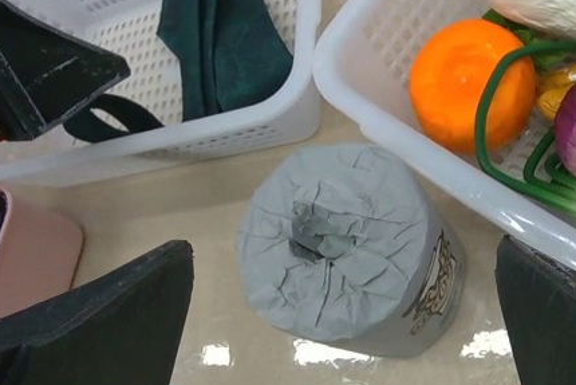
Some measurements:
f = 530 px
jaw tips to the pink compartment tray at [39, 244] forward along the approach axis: 0.149 m
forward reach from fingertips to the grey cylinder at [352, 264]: 0.048 m
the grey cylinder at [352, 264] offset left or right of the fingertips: 0.004 m to the right
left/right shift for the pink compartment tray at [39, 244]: 0.245 m to the left
